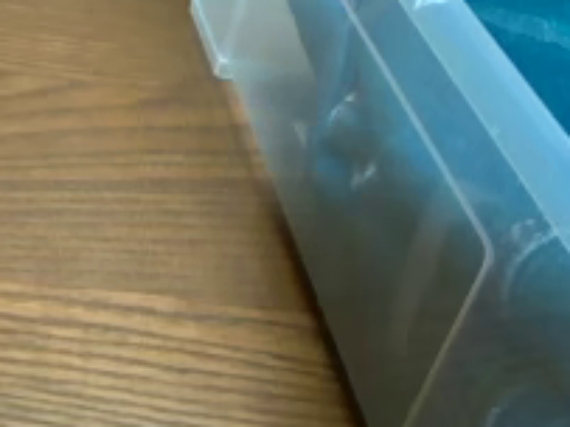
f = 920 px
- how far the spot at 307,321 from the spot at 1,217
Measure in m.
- The Euclidean distance from the spot at 307,321 to the spot at 1,217 measures 0.115 metres.
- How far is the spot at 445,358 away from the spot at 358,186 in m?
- Straight-line distance, the spot at 445,358 to the spot at 358,186: 0.066 metres.
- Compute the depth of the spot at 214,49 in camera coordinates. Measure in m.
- The range from the camera to the spot at 214,49 is 0.428 metres.
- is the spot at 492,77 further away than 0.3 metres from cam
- no
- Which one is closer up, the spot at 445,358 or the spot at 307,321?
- Weighing the spot at 445,358 against the spot at 307,321 for camera distance, the nearer is the spot at 445,358.
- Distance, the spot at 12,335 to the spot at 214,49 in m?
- The spot at 12,335 and the spot at 214,49 sit about 0.191 metres from each other.
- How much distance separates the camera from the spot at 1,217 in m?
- From the lens, the spot at 1,217 is about 0.321 metres away.
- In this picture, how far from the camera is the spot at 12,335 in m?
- Measured from the camera, the spot at 12,335 is 0.286 metres away.
